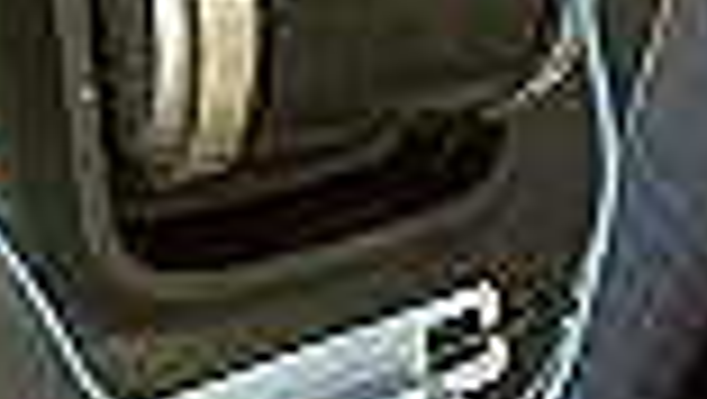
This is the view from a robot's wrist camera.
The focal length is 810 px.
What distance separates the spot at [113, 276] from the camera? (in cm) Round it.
Looks like 28 centimeters.
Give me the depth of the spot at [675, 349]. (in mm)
That's 1229 millimeters.
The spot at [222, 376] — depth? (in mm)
Looks like 343 millimeters.
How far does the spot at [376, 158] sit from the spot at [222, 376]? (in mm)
Approximately 138 millimeters.
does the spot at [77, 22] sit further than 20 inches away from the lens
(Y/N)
N
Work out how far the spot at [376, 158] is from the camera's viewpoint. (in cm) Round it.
42 centimeters, roughly.
